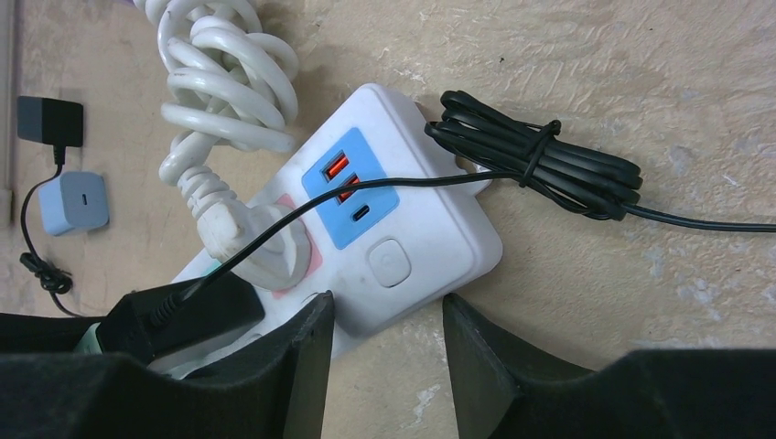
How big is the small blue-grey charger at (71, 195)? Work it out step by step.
Physical size ~ 4.4 cm
Endpoints: (68, 172), (78, 232)
Apparent size = sqrt((78 - 68)**2 + (232 - 172)**2) = 61 px
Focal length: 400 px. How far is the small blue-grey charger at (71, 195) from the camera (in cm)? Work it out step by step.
Distance = focal length * physical size / apparent size = 400 * 4.4 / 61 = 28.9 cm
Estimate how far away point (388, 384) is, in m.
0.178
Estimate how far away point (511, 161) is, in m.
0.125
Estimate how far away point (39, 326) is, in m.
0.154
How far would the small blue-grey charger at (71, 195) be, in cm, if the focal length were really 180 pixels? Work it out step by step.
Distance = focal length * physical size / apparent size = 180 * 4.4 / 61 = 13.0 cm
